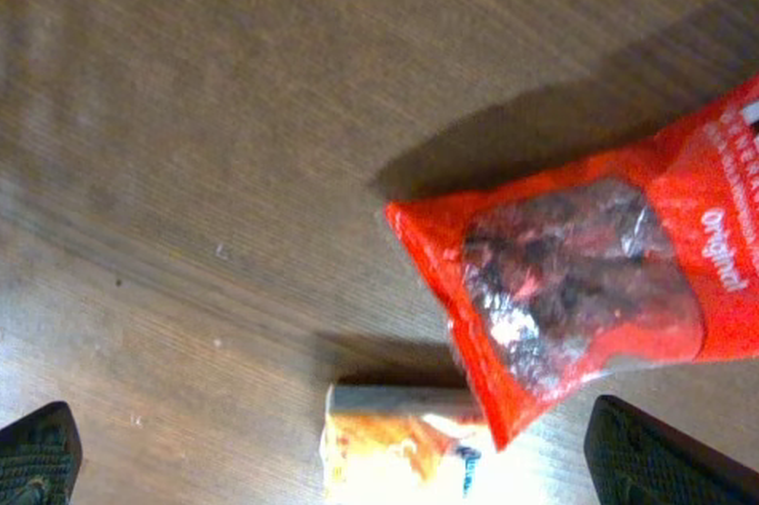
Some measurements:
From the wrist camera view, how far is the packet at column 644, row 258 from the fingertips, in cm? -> approximately 14 cm
